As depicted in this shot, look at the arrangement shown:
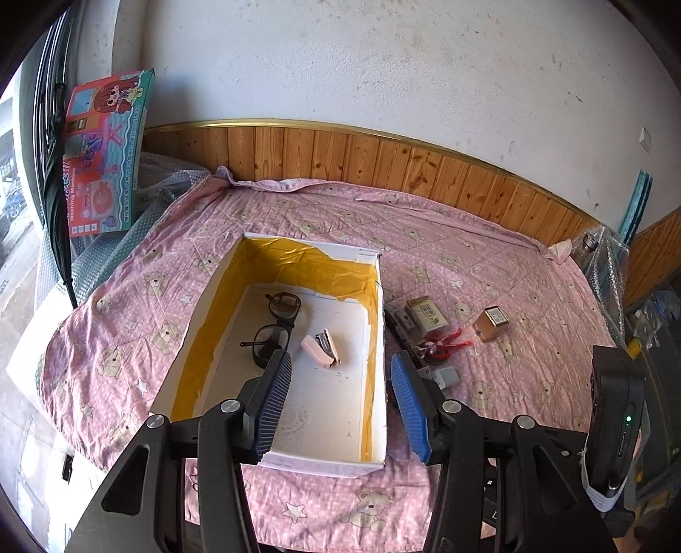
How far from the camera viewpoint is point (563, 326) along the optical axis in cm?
50.3

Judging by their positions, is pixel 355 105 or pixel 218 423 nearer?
pixel 218 423

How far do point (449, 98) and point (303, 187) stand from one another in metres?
0.501

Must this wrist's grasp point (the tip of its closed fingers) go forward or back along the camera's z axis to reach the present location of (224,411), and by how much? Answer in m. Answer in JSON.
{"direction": "back", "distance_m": 0.058}

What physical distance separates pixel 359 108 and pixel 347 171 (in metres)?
0.196

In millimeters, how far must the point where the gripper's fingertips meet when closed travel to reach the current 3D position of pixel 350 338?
296

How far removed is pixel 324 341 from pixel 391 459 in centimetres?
19.8

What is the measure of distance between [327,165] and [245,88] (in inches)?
13.89

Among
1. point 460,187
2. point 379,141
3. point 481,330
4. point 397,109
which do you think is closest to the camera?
point 481,330

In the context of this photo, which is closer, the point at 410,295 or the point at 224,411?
the point at 224,411

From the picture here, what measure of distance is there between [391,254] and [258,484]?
0.526 m

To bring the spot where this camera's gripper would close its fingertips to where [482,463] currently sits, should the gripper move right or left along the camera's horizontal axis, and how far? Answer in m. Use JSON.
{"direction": "right", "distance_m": 0.038}

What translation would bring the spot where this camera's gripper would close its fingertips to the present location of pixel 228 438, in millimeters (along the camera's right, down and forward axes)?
(-33, 9, -68)

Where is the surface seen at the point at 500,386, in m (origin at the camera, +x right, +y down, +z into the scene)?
(0.283, 0.174, 0.376)

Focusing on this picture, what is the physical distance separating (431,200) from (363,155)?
25.0cm

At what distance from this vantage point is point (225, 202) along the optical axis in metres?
0.658

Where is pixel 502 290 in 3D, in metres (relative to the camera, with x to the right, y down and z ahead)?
(0.405, 0.006, 0.567)

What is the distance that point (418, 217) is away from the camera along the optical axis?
0.746m

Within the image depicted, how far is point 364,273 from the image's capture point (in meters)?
0.420

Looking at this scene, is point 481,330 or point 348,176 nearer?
point 481,330

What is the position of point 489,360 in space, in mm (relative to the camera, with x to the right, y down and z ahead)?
(276, 134, 415)

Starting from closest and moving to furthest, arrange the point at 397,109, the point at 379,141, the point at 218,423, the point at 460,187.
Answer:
the point at 218,423
the point at 397,109
the point at 379,141
the point at 460,187

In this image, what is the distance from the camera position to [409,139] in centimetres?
63.1

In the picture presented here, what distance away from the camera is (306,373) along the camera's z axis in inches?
14.44

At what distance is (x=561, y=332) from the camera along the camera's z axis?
19.20 inches

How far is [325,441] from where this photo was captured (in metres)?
0.297

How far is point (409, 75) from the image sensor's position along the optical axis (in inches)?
19.65
